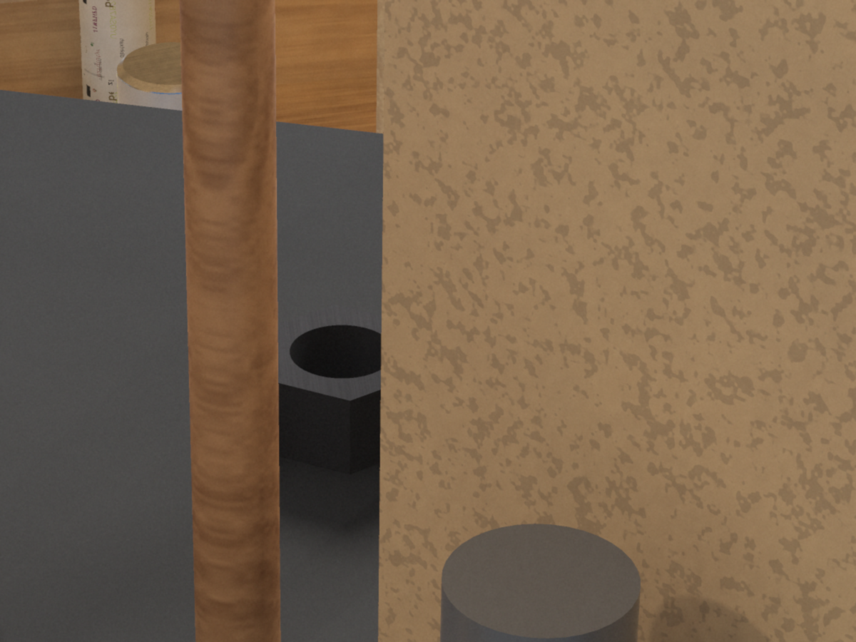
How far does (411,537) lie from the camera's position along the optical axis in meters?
0.55

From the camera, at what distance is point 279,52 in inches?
90.85

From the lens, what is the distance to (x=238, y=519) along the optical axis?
64.1 cm

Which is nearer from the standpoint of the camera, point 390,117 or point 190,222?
point 390,117

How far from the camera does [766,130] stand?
1.527 ft

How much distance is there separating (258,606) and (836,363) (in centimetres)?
21.1

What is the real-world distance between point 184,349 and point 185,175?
0.573ft

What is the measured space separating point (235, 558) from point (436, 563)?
105mm

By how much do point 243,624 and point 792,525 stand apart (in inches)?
7.50

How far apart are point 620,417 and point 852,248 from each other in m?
0.06

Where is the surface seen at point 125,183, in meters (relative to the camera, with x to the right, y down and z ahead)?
(-0.082, -0.037, 0.855)

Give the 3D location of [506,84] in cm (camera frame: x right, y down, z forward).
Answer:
(1.2, -3.7, 49.5)

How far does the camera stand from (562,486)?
0.52 metres

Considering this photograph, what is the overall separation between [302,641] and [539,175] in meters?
0.20

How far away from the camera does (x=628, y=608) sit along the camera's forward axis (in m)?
0.47

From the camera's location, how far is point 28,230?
831mm

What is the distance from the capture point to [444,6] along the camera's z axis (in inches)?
19.56

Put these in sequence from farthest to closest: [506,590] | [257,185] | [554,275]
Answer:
[257,185] → [554,275] → [506,590]

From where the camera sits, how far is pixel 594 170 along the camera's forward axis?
19.30 inches

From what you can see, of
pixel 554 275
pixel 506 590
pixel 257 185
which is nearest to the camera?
pixel 506 590

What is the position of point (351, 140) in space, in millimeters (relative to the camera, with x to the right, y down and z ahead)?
(-21, -50, 879)

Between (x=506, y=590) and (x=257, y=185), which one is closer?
(x=506, y=590)
